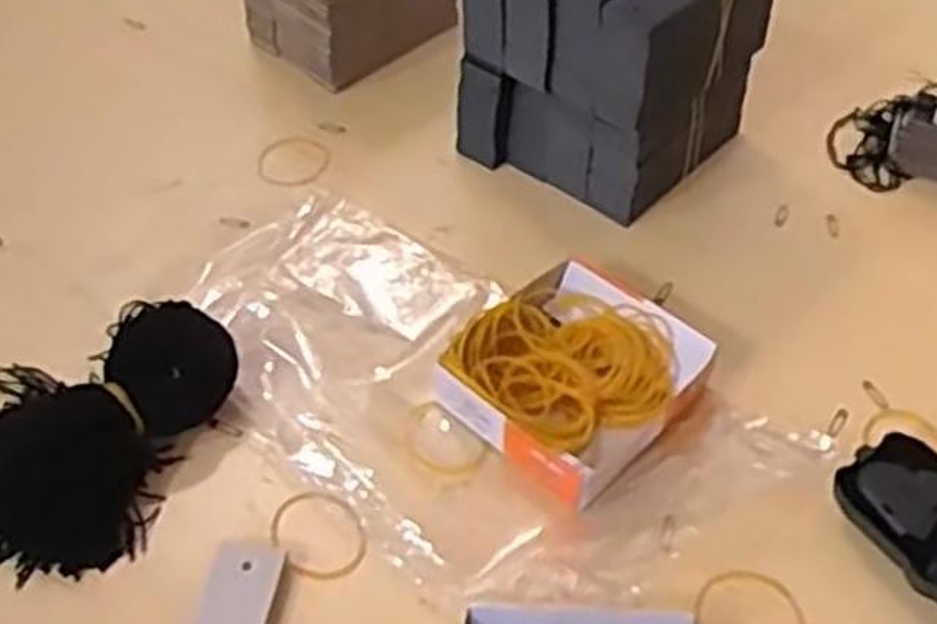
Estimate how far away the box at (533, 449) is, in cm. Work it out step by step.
Opposite edges: (480, 313), (646, 451)
Real size ≈ 11.2 cm
Apparent size = √((646 - 480)² + (451 - 313)²) = 216 px
Focal length ≈ 1070 px
Depth = focal length · real size / apparent size = 1070 · 11.2 / 216 = 55.5 cm
